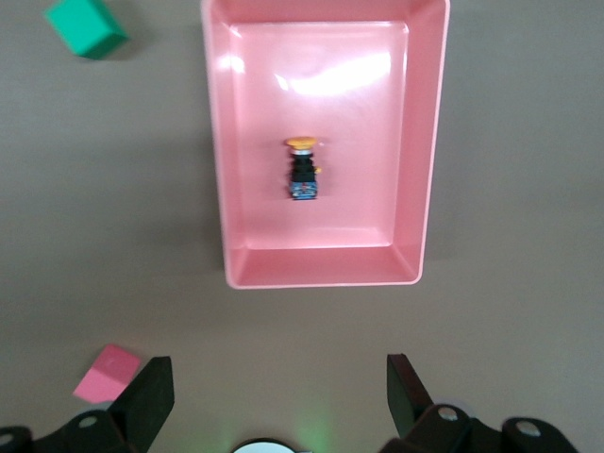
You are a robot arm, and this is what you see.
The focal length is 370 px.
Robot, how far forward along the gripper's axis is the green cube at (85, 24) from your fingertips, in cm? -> 26.2cm from the fingertips.
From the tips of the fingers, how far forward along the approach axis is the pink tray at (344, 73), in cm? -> 32.4cm or so.
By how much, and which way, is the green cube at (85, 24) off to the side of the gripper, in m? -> Estimate: 0.224m to the left.
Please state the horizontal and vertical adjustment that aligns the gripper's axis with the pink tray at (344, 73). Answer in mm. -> You'd move 65mm to the right and 220mm up.
